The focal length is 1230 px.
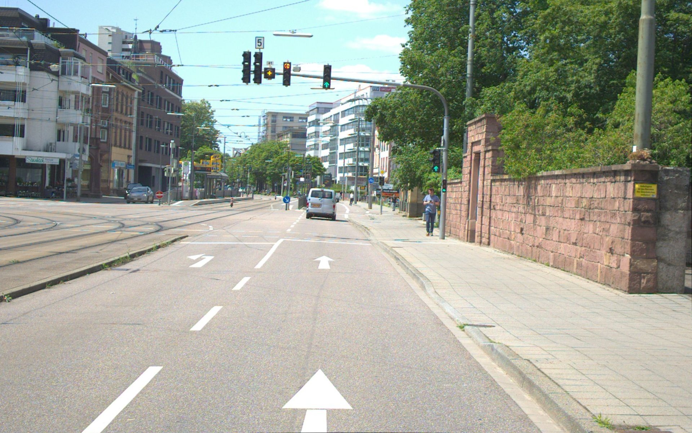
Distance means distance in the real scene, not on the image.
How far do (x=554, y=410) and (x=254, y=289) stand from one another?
11.4 meters

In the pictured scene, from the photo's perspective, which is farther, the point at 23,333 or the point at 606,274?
the point at 606,274

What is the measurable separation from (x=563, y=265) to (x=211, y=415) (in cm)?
1739

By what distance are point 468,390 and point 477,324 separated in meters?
4.69

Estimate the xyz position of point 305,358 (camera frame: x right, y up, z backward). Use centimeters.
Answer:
(-35, -134, -1138)

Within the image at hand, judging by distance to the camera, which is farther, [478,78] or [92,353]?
[478,78]

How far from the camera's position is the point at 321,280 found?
21.8 metres

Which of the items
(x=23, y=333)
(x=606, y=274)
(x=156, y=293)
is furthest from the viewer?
(x=606, y=274)

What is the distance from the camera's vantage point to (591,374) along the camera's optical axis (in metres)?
9.86

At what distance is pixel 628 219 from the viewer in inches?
771

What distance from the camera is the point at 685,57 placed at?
4198 centimetres

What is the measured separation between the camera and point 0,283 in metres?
18.8

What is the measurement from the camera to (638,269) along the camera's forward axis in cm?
1876

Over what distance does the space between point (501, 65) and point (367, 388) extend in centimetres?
4297

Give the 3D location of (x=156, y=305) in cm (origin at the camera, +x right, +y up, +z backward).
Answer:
(-256, -126, -1688)

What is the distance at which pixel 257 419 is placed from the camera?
825 centimetres

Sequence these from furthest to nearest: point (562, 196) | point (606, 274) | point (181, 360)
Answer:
point (562, 196), point (606, 274), point (181, 360)

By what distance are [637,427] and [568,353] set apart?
346 cm

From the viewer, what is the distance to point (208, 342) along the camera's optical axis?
41.3 ft

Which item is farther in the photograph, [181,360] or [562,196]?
[562,196]

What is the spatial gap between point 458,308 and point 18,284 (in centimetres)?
684

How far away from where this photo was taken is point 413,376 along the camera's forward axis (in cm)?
1022

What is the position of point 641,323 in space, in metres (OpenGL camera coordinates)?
(3.55, -1.32, -14.76)
